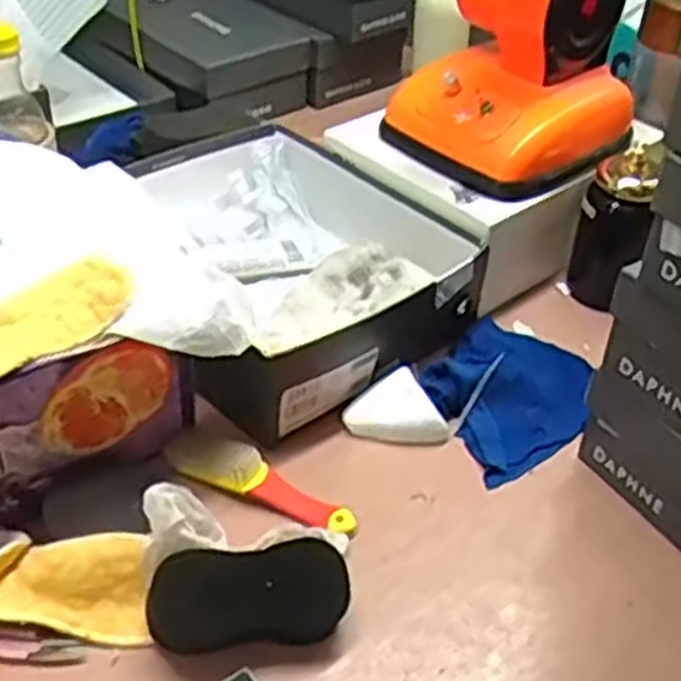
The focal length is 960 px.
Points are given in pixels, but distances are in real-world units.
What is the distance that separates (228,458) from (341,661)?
182 millimetres

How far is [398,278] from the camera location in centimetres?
86.2

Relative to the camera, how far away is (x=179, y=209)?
3.052 ft

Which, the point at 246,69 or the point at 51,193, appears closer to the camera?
the point at 51,193

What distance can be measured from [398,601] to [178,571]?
155mm

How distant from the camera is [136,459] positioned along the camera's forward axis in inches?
29.41

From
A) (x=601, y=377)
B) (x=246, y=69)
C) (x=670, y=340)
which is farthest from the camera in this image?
(x=246, y=69)

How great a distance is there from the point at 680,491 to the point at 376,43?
2.562 ft

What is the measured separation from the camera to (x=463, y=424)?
0.788m

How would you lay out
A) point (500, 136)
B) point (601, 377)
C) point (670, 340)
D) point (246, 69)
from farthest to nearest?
1. point (246, 69)
2. point (500, 136)
3. point (601, 377)
4. point (670, 340)

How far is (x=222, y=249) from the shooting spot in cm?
93.4

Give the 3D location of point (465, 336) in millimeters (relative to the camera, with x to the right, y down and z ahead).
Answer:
(113, -3, 859)

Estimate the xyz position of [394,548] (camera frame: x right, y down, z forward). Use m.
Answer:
(0.040, 0.154, 0.706)

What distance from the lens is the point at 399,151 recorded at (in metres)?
0.914

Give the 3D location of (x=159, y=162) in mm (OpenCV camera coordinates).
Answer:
(-176, -173, 944)

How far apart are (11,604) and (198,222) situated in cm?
42.2

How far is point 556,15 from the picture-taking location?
33.78 inches

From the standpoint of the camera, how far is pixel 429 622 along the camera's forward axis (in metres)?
0.653

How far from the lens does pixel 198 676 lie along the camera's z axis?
620 millimetres

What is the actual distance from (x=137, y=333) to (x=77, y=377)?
5.2 cm

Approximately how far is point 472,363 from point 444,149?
0.697ft

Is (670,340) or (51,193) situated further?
(51,193)

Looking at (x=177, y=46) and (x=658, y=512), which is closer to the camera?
(x=658, y=512)
